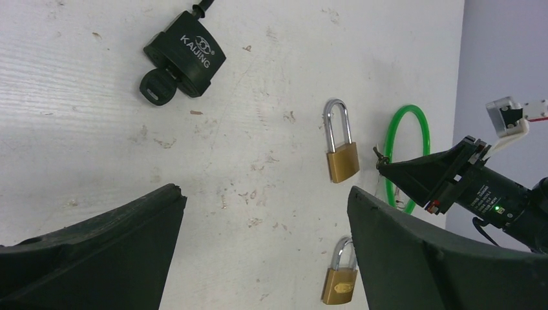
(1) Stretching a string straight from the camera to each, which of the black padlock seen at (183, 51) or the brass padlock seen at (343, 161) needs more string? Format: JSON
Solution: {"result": "the brass padlock"}
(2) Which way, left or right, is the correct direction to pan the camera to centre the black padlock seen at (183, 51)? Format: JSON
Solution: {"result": "left"}
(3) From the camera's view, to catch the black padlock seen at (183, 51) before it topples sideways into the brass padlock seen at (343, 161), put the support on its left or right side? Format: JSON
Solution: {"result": "right"}
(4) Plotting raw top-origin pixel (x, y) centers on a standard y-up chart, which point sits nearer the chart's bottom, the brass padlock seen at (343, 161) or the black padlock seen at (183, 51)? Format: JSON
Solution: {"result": "the black padlock"}
